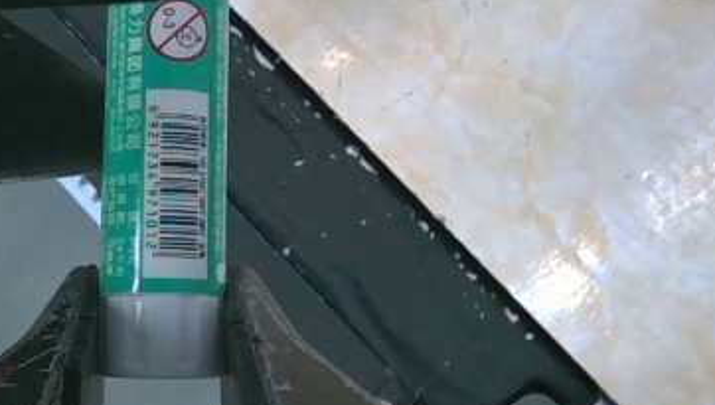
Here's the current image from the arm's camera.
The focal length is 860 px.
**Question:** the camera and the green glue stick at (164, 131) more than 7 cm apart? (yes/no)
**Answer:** yes

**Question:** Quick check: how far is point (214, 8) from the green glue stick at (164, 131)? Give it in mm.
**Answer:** 21 mm

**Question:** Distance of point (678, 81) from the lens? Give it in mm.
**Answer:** 356 mm

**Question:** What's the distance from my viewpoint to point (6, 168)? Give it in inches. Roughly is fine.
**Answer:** 5 in

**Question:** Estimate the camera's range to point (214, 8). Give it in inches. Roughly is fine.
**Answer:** 5 in

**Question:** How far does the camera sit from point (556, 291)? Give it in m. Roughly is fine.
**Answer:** 0.39 m

